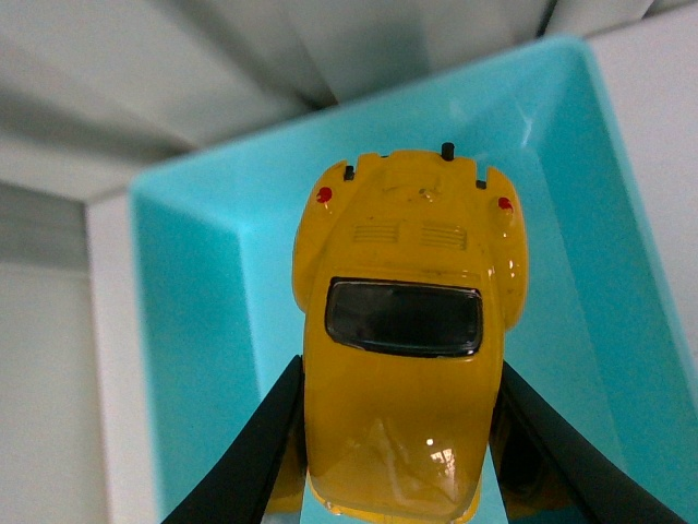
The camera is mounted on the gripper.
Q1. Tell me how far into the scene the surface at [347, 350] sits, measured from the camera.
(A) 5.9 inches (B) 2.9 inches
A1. B

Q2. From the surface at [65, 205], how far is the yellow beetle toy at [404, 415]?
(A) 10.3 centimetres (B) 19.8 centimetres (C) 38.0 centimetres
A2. C

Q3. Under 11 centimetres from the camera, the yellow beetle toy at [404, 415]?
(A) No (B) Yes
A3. B

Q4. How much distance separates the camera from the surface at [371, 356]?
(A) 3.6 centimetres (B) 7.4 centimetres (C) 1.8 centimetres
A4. B

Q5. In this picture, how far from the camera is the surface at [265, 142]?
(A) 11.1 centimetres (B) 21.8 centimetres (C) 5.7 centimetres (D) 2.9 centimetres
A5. B

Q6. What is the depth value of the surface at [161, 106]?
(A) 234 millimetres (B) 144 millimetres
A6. A

